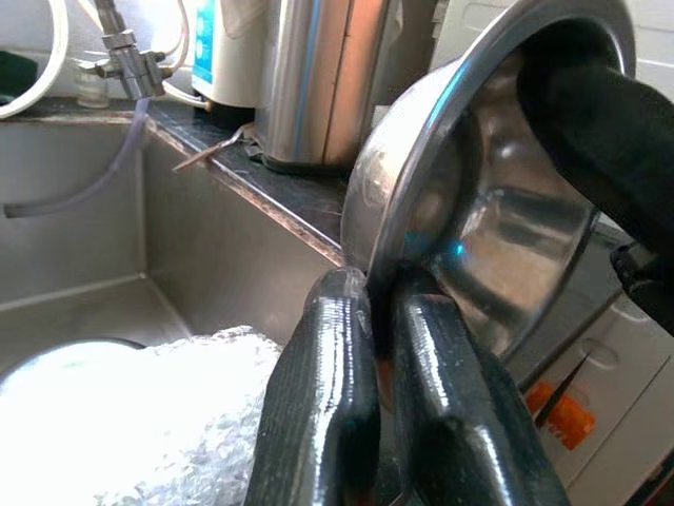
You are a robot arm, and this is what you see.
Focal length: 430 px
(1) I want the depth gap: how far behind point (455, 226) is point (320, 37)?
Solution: 8.1 inches.
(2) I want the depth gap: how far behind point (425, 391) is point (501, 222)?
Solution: 4.7 inches.
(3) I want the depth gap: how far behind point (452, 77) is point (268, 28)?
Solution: 13.1 inches.
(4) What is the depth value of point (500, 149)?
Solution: 6.5 inches.
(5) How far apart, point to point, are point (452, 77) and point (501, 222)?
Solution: 4.4 inches.
